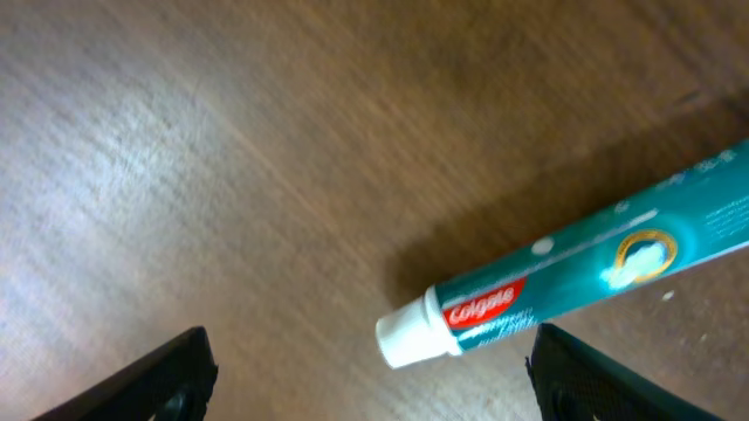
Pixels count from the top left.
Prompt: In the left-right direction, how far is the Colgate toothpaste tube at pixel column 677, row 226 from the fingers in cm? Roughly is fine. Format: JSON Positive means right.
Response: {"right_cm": 8}

